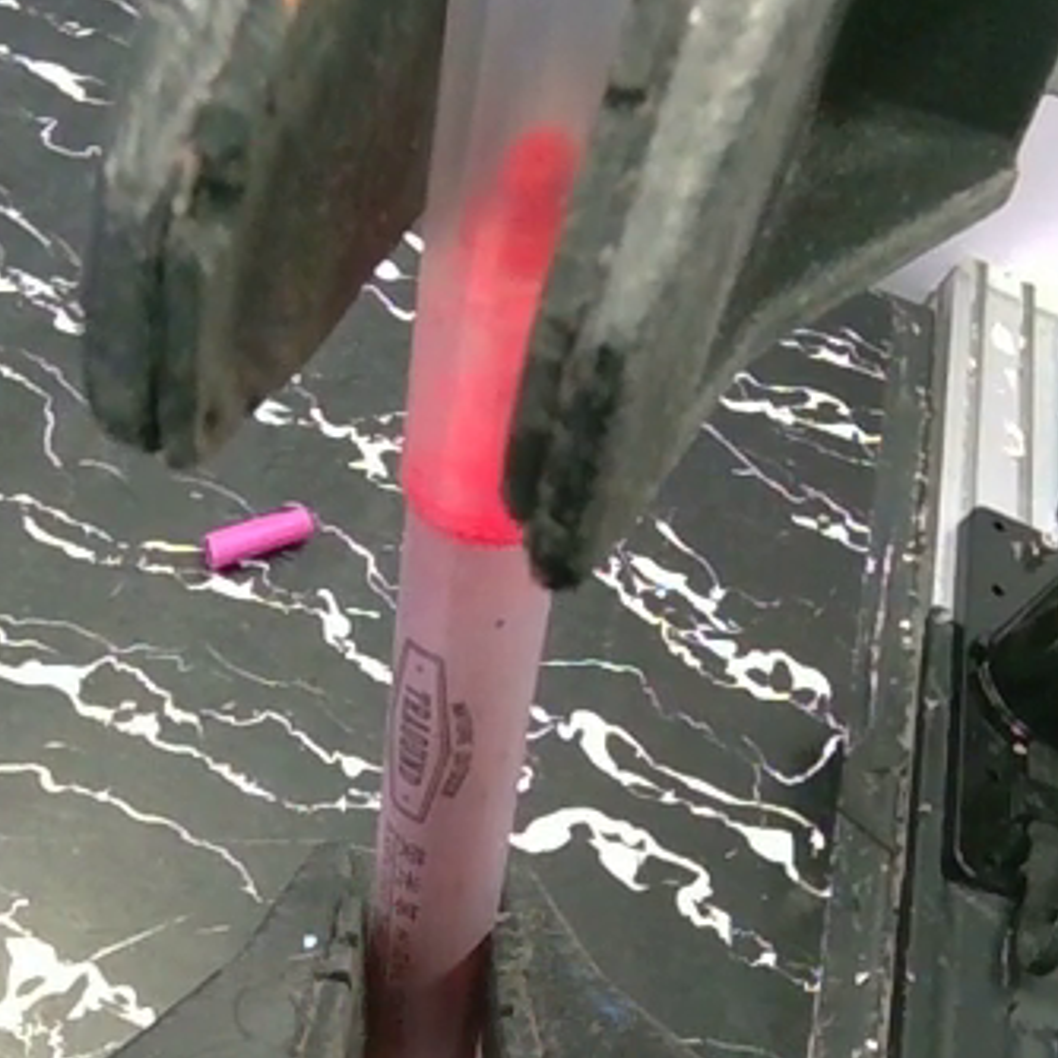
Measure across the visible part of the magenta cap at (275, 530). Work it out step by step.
Real size: about 4.3 cm
Edge pixels: (205, 554), (316, 517)
Apparent size = sqrt((316 - 205)^2 + (554 - 517)^2) = 117 px
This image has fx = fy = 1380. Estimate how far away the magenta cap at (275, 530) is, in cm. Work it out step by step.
Distance from the camera = focal length * real size / apparent size = 1380 * 4.3 / 117 = 50.7 cm
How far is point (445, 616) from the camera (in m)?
0.100
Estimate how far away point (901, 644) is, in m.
0.570
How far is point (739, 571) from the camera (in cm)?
56.4
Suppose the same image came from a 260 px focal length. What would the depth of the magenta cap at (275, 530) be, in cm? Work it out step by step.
Distance from the camera = focal length * real size / apparent size = 260 * 4.3 / 117 = 9.6 cm
